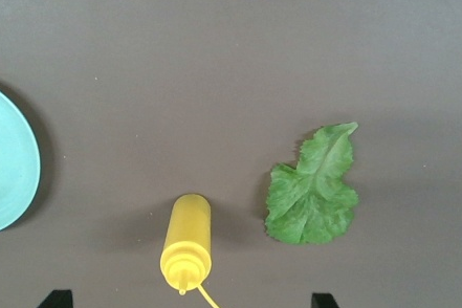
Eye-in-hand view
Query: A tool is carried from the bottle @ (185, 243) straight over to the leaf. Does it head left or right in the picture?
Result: right
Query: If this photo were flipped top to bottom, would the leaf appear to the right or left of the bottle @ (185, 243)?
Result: right
